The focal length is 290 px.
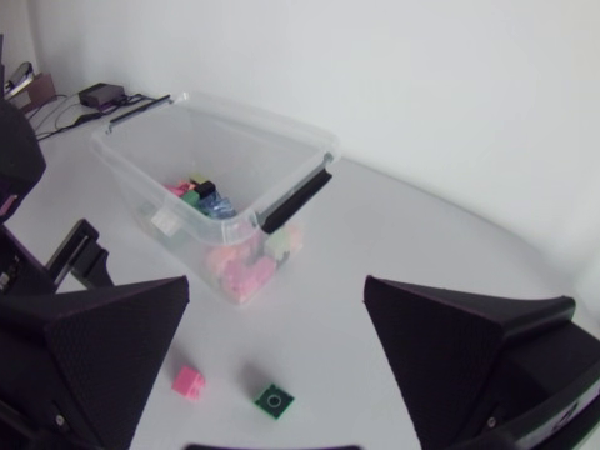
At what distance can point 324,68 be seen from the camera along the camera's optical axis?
1.668ft

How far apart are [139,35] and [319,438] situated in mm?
1098

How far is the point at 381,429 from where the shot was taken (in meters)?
0.244

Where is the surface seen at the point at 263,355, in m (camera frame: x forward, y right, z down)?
(0.302, -0.040, 0.151)

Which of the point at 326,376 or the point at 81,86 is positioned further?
the point at 81,86

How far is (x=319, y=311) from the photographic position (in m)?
0.348

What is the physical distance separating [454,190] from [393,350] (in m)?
0.541

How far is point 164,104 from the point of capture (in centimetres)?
36.9

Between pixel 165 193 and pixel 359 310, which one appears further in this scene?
pixel 359 310

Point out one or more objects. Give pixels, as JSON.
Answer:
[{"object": "clear plastic container", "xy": [268, 125]}]

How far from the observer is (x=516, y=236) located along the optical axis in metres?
0.475

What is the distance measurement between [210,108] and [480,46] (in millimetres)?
456

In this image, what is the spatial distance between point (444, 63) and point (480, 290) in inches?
14.99

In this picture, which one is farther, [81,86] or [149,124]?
[81,86]

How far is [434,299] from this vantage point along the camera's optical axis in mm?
64

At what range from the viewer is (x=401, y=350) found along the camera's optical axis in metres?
0.077

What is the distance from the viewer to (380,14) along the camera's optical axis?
15.09 inches

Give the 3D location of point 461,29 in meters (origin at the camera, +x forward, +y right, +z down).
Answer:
(0.329, 0.276, -0.314)
